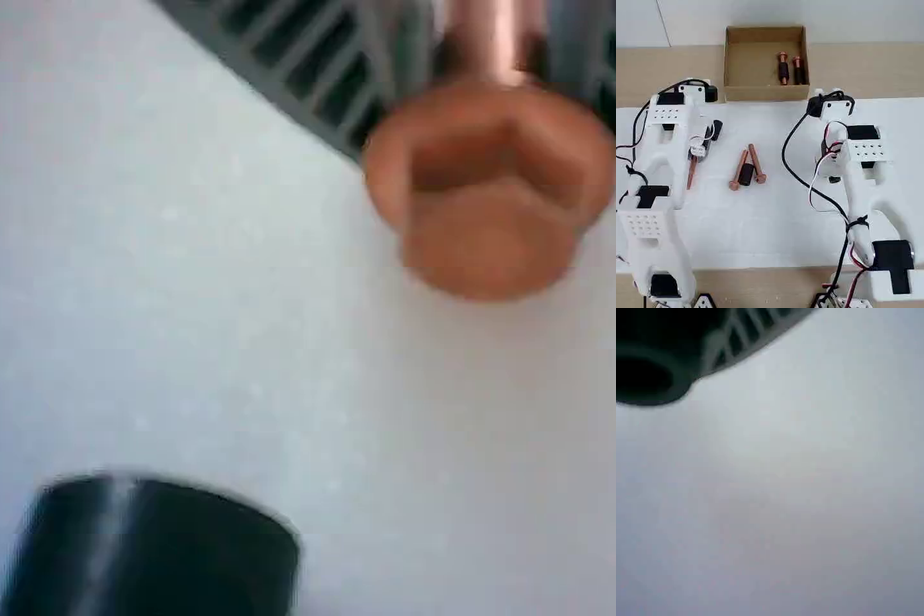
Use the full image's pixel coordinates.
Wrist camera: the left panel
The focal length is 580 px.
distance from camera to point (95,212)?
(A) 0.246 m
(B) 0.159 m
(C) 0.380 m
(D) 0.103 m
(D) 0.103 m

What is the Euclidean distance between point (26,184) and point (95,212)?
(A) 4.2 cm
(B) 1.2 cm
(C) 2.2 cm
(B) 1.2 cm

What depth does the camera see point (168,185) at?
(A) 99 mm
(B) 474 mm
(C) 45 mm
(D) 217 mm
(A) 99 mm

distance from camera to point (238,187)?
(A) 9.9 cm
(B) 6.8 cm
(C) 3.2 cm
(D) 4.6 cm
(A) 9.9 cm

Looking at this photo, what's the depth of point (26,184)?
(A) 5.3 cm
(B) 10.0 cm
(B) 10.0 cm

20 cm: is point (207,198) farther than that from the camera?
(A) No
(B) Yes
(A) No

